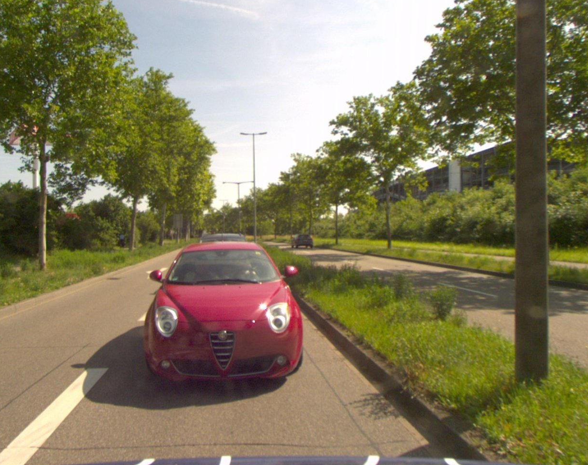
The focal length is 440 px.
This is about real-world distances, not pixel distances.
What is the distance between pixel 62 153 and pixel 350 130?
71.3 feet

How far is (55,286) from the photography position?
39.2ft

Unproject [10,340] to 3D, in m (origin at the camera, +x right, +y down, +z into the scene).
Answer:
(-4.76, 1.80, 6.61)

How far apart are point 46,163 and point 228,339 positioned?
13.6m

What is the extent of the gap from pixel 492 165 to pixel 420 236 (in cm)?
3335

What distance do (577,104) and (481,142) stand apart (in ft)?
18.0

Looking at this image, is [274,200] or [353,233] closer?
[274,200]

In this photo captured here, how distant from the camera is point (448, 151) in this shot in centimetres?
2092

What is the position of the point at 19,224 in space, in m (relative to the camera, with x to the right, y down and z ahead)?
(-18.24, -0.55, 26.37)

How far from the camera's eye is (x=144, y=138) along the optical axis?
81.7 feet

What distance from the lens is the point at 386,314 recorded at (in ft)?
24.2

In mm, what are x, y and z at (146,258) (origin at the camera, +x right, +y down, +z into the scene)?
(-8733, 1511, 24350)

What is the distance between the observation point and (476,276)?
17531mm

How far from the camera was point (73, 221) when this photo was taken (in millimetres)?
35338

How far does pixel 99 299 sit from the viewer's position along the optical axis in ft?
36.5

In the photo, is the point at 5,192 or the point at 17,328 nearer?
the point at 17,328

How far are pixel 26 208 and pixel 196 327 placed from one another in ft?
90.2

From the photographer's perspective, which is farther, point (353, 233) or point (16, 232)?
point (353, 233)

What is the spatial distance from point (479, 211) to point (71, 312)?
4014 cm

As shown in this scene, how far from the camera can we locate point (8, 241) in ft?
82.1

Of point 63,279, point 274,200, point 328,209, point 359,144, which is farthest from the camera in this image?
point 274,200

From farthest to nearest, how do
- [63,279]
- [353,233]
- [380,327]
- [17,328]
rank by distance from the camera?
[353,233], [63,279], [17,328], [380,327]

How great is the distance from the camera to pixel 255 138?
124 feet
